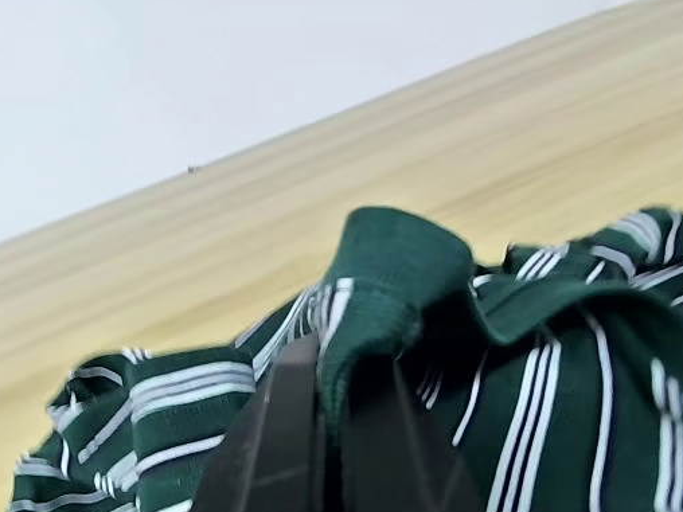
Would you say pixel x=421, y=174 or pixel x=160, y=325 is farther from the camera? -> Farther: pixel x=421, y=174
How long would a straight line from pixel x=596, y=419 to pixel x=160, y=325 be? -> Somewhere around 0.26 metres.
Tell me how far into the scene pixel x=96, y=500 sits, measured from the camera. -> 0.15 metres, roughly.
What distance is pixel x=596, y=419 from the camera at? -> Depth: 0.12 metres.
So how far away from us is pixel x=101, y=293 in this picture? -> Approximately 0.35 metres.
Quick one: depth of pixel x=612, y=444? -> Depth: 0.12 metres.
